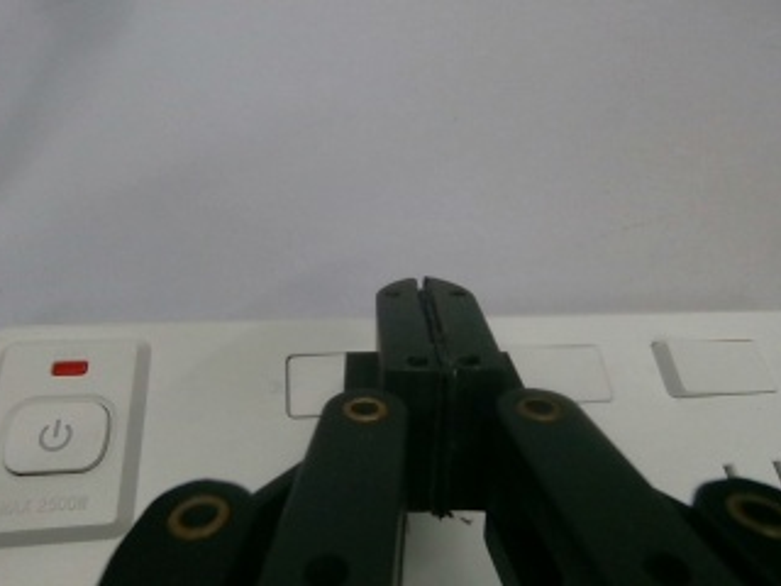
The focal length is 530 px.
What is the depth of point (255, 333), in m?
0.12
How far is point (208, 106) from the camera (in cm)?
17.9
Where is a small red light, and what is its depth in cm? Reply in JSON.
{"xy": [69, 367], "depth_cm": 10.6}
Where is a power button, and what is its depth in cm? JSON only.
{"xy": [59, 430], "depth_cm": 10.0}
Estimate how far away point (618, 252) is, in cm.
17.2
